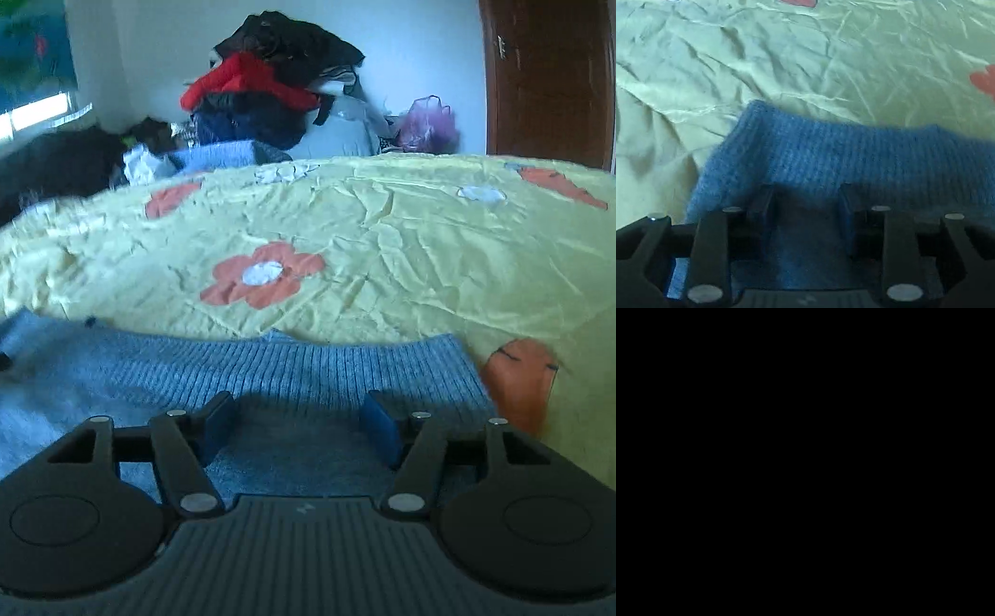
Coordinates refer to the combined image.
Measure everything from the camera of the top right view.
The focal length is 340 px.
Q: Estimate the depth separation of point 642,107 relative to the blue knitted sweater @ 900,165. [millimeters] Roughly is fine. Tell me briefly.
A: Around 36 mm, I think.
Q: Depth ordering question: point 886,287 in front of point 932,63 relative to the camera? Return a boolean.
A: True
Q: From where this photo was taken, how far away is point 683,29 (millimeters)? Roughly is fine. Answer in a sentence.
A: It's about 293 mm away.
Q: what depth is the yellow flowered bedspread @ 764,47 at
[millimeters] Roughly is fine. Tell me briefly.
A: Somewhere near 288 mm.
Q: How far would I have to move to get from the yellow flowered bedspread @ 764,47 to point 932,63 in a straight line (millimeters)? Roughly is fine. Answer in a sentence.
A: That's roughly 162 mm.
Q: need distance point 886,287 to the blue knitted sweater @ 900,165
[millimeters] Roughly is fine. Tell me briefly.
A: 115 mm
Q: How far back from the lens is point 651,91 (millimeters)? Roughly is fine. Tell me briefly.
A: Close to 221 mm.
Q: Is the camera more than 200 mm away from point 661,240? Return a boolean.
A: False
